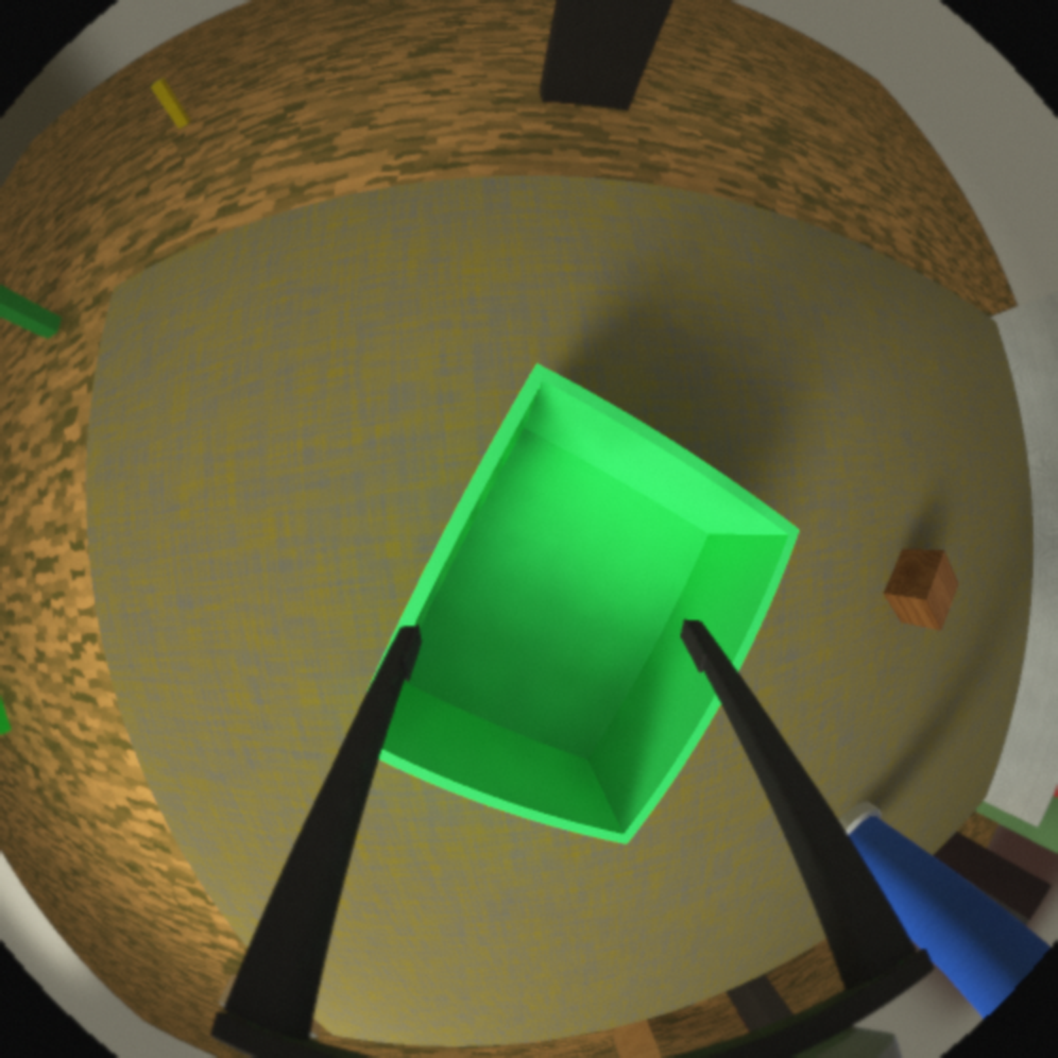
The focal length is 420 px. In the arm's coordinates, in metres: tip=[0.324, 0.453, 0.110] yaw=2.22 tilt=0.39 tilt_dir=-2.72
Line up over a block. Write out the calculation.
Block: pixel (922, 588)
Where the gripper would land: (523, 588)
Error right in the picture ≈ 0.338 m
Error up in the picture ≈ -0.021 m
Picture right, in the arm's axes = (cos(yaw), sin(yaw)) = (cos(2.22), sin(2.22)) = (-0.605, 0.797)
Picture up, in the arm's axes = (-sin(yaw), cos(yaw)) = (-0.797, -0.605)
Move = error right · picture right + error up · picture up = 0.338 · (-0.605, 0.797) + (-0.021) · (-0.797, -0.605) = (-0.188, 0.282) m
New position = tip + move = (0.324, 0.453) + (-0.188, 0.282) = (0.136, 0.735) m
Distance to move = √((-0.188)² + 0.282²) = 0.339 m
Lined up already (within 0.02 m)? 0.339 ≥ 0.02, so no
